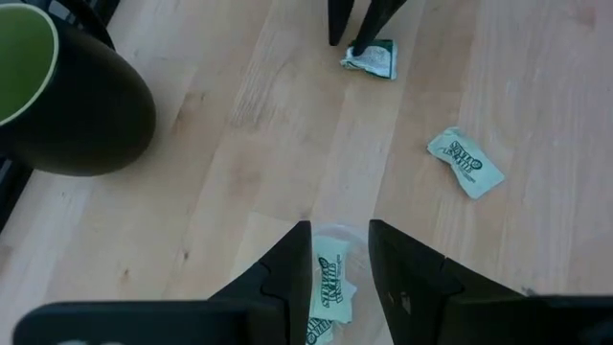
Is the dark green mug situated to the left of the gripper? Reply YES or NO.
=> YES
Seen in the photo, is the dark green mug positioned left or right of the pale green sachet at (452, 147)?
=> left
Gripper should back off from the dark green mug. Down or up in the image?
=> down
